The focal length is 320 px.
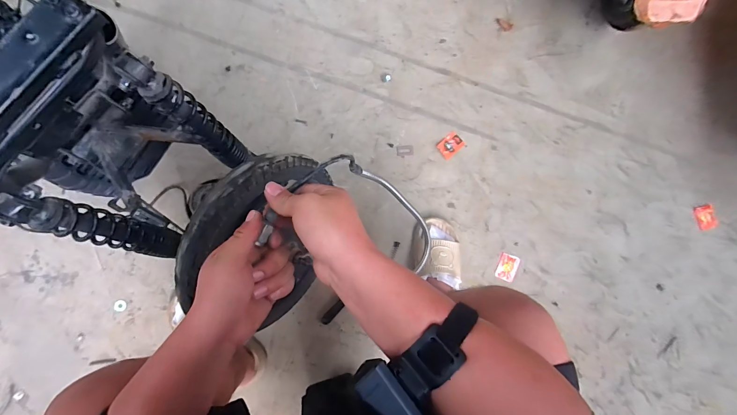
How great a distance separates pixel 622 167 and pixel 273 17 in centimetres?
105.6

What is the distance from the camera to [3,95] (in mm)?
250

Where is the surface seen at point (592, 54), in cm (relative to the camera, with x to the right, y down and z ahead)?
(62.3, -42.6, 87.7)

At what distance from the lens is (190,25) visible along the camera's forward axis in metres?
0.871

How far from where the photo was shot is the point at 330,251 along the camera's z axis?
0.278 meters

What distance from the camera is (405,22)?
89.9 centimetres

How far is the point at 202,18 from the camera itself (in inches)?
34.63

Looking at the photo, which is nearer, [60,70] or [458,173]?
[60,70]

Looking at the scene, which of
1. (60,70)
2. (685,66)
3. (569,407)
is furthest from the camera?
(685,66)

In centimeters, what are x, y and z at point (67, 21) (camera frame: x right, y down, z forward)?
(-24.6, -15.2, 25.8)

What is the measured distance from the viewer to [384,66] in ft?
2.908

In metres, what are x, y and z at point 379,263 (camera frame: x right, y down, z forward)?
(0.010, 0.049, 0.274)

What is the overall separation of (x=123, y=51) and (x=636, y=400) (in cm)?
128.1

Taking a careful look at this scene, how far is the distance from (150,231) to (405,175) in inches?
23.13

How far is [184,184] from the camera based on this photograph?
2.776 feet

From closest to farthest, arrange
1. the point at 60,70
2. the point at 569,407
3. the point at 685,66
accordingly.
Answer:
the point at 569,407 < the point at 60,70 < the point at 685,66

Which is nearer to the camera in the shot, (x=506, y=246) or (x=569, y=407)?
(x=569, y=407)

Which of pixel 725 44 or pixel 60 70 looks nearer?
pixel 60 70

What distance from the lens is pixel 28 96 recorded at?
25.9 centimetres

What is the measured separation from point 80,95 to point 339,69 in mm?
569

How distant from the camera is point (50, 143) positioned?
0.303 metres

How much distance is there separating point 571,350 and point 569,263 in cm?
23.0

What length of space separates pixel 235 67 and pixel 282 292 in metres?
0.766
